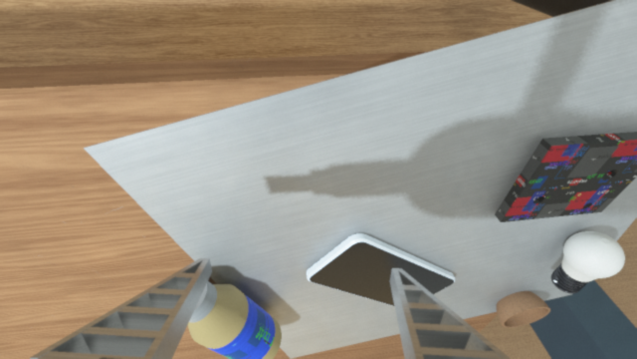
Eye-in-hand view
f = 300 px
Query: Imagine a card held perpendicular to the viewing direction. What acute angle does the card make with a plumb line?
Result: Approx. 47 deg.
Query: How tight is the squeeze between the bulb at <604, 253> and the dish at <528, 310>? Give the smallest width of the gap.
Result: Approx. 5 centimetres.
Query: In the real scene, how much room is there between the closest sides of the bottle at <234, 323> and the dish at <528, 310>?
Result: Approx. 27 centimetres.
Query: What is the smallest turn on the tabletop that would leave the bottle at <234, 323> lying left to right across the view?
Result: Approx. 70 deg.
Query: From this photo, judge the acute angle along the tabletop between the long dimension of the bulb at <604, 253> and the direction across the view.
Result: Approx. 85 deg.
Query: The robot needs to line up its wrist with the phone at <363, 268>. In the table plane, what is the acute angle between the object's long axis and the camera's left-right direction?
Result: Approx. 40 deg.
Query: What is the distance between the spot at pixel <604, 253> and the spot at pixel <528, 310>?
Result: Approx. 17 centimetres.
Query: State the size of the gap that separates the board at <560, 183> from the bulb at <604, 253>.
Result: Approx. 3 centimetres.
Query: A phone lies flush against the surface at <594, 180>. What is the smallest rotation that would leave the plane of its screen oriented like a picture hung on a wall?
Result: Approx. 90 deg.
